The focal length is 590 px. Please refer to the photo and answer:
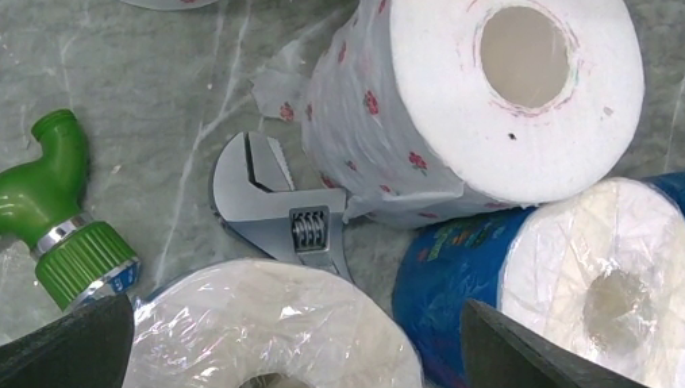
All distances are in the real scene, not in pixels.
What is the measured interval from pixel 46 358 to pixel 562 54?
0.206 metres

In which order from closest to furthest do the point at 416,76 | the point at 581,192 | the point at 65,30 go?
the point at 416,76 → the point at 581,192 → the point at 65,30

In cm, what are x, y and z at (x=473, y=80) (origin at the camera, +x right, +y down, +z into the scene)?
(4.6, -4.0, 21.4)

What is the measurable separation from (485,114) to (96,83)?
18.4 centimetres

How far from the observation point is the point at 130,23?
0.290 meters

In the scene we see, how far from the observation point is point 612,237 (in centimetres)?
23.9

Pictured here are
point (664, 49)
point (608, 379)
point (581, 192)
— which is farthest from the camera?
point (664, 49)

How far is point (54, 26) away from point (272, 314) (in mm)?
188

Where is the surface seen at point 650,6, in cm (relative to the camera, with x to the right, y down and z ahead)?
(20.6, -12.5, 40.8)

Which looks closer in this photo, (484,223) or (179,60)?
(484,223)

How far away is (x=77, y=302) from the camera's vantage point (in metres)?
0.233

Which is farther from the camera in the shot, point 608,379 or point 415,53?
point 415,53

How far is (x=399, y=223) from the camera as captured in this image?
0.307 m

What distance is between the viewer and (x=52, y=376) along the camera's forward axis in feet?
0.326

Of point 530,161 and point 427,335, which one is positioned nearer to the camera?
point 530,161

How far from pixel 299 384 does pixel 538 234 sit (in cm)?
10.9

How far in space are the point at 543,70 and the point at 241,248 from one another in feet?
0.524

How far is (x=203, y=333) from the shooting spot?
0.180 metres

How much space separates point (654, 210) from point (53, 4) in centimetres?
28.7

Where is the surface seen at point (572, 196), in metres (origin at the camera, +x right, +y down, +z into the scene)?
(0.086, 0.001, 0.224)

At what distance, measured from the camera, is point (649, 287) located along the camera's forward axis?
0.796ft

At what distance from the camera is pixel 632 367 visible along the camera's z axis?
0.770 feet

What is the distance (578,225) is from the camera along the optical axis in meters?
0.234
